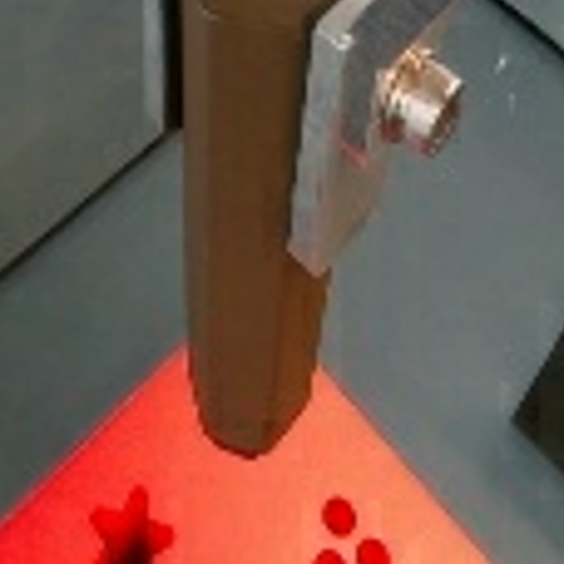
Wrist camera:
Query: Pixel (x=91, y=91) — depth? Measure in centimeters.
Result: ~46.8 cm
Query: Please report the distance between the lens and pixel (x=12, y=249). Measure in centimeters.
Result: ~44.1 cm
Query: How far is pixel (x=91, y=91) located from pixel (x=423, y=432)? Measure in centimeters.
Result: ~24.7 cm
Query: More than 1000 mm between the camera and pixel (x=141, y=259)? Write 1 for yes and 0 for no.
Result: 0
